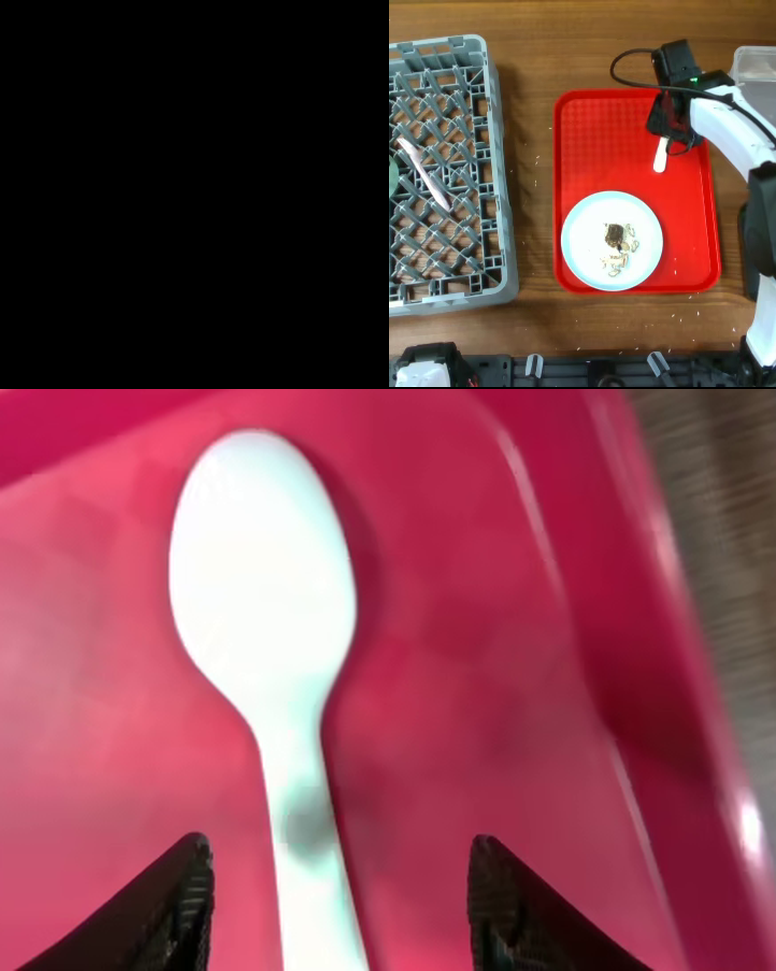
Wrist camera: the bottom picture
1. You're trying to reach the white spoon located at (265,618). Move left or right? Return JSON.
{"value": "left"}
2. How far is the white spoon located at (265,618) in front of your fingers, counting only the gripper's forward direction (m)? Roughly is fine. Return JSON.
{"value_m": 0.03}
